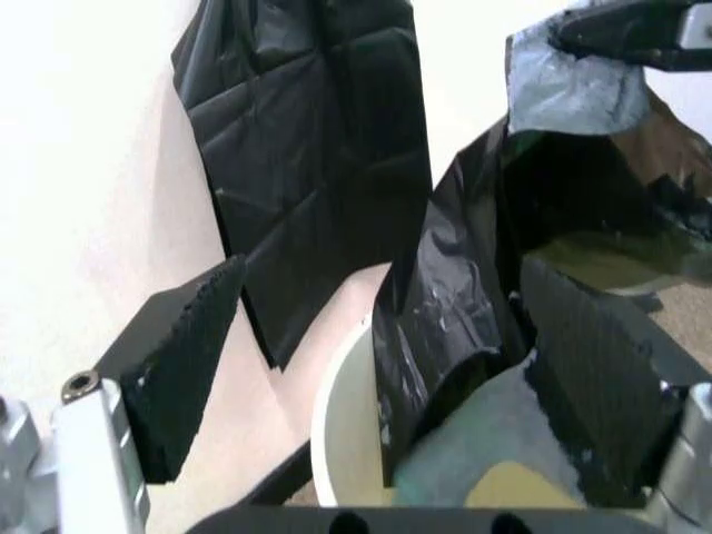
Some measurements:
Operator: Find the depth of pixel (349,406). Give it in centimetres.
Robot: 33.0 cm.
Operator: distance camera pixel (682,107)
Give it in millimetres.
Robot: 618 mm.
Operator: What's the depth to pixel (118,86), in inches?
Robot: 13.5 in.
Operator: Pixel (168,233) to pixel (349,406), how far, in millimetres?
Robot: 244 mm.
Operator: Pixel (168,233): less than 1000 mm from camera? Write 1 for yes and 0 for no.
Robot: 1
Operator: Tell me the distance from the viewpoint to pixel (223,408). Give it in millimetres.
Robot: 472 mm.
